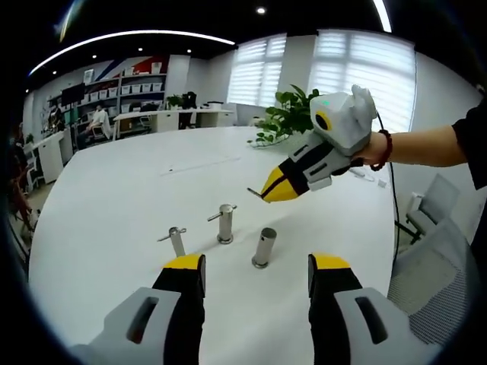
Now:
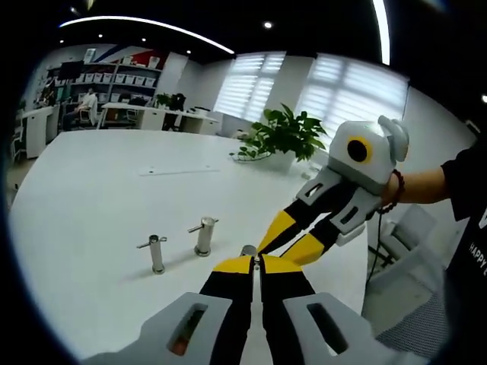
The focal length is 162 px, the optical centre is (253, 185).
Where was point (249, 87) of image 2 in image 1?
[258, 73]
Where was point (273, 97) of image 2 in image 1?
[283, 80]
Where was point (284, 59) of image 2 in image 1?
[286, 41]
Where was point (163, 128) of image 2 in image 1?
[180, 127]
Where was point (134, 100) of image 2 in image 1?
[145, 107]
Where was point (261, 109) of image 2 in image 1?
[274, 94]
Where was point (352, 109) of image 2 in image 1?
[364, 81]
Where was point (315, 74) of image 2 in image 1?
[320, 51]
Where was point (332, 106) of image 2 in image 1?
[344, 81]
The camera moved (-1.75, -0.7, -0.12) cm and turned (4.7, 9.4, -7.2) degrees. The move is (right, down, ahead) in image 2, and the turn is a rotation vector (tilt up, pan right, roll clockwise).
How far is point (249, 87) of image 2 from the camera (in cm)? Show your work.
In image 1: (258, 73)
Lens distortion: too large to triangulate
Estimated depth ≈ 327.1 cm
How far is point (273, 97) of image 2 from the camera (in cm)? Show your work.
In image 1: (283, 80)
Lens distortion: too large to triangulate
Estimated depth ≈ 281.2 cm
